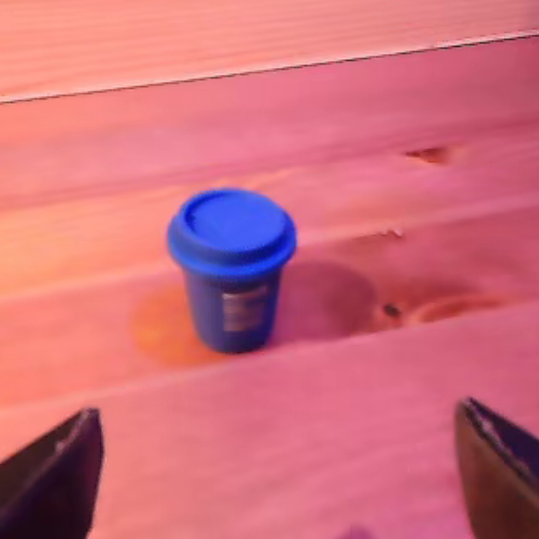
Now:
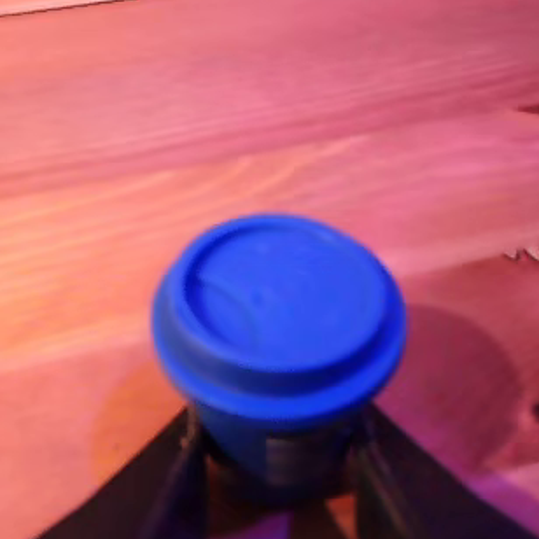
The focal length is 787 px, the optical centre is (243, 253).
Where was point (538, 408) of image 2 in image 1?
[385, 307]
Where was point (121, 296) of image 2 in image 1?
[145, 251]
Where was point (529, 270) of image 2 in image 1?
[392, 241]
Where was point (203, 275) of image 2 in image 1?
[195, 213]
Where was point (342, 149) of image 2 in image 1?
[285, 175]
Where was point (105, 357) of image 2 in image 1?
[136, 281]
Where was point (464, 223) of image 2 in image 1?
[357, 215]
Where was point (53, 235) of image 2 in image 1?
[103, 220]
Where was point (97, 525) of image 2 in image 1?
on the gripper
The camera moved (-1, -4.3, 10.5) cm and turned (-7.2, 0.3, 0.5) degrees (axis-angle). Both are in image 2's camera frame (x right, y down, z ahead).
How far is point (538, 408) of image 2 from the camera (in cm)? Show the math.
Same point in image 1: (385, 307)
Lens distortion: small
Without the rotation = (385, 307) rotated by (7.2, -0.3, -0.5) degrees = (381, 207)
Shift in y = 207 - 408 = -201 px
Pixels from centre = 207 - 253 = -46 px
Depth = (focal length · move down - pixels from centre · move ahead) / shift = (787 · (-4.3) - (-46) · 10.5) / (-201) = (-3384.1 - (-483)) / (-201) = -2901.1 / (-201) = 14.4 cm
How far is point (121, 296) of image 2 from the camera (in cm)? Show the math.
Same point in image 1: (145, 251)
Lens distortion: small
Without the rotation = (145, 251) rotated by (7.2, -0.3, -0.5) degrees = (140, 152)
Shift in y = 152 - 296 = -144 px
Pixels from centre = 152 - 253 = -101 px
Depth = (focal length · move down - pixels from centre · move ahead) / shift = (787 · (-4.3) - (-101) · 10.5) / (-144) = (-3384.1 - (-1060.5)) / (-144) = -2323.6 / (-144) = 16.1 cm
